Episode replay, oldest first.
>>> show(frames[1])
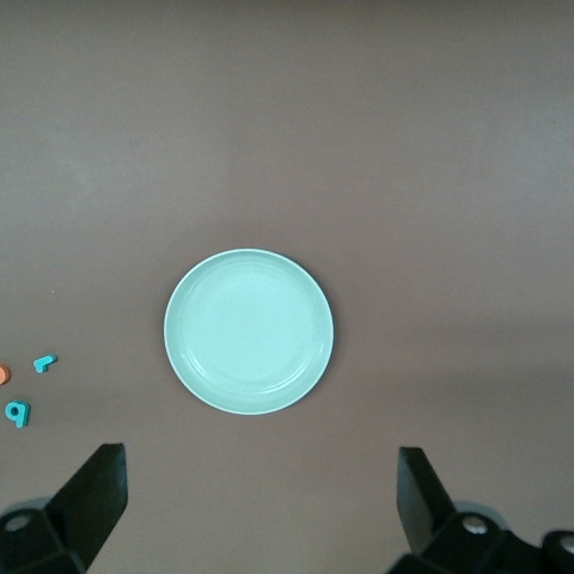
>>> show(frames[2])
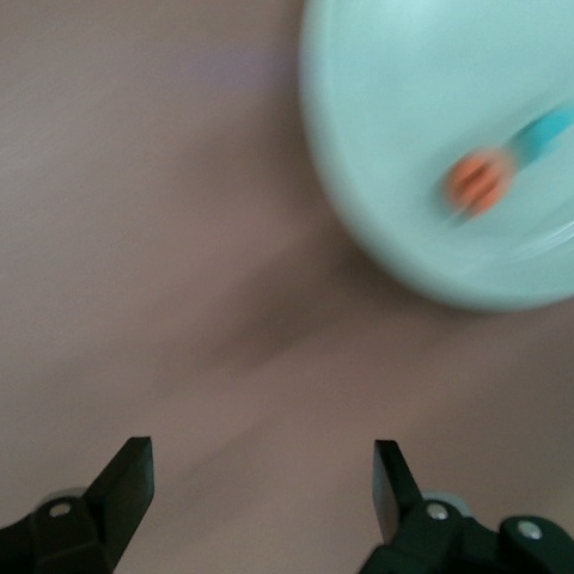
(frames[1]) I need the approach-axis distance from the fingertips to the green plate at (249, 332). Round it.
0.39 meters.
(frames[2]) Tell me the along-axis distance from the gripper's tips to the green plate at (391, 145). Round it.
0.05 meters.
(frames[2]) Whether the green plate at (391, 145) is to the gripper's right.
Yep.
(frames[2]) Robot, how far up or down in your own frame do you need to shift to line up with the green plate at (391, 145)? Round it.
Up 0.12 meters.
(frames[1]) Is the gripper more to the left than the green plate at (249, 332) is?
Nope.
